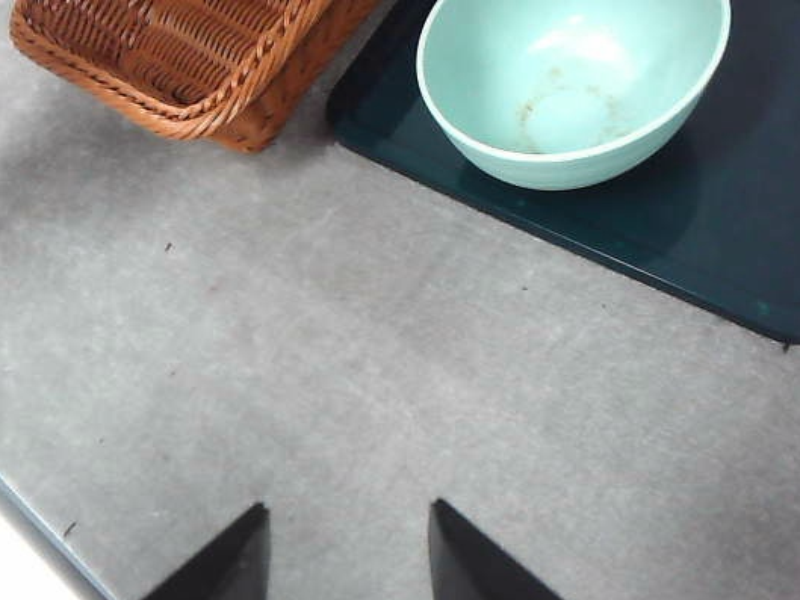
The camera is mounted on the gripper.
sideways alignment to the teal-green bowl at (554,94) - 99 mm to the right
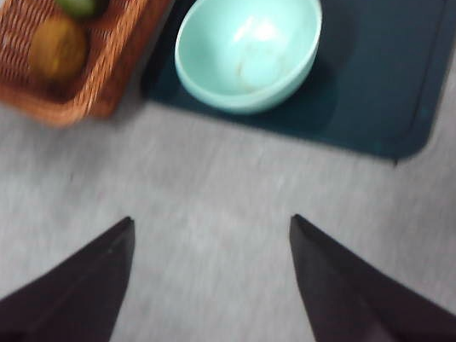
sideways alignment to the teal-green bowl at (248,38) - 35 mm to the right
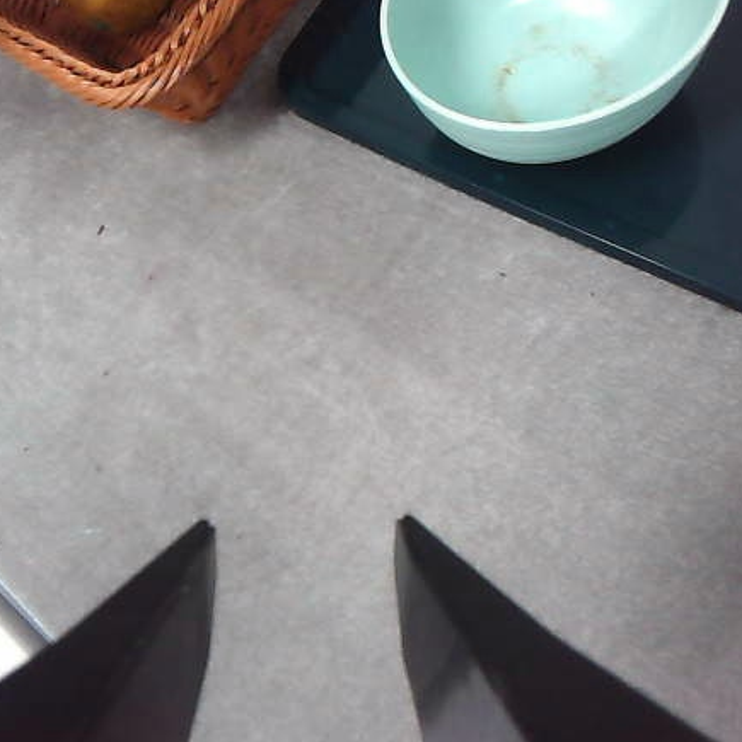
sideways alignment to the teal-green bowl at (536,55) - 99 mm to the right
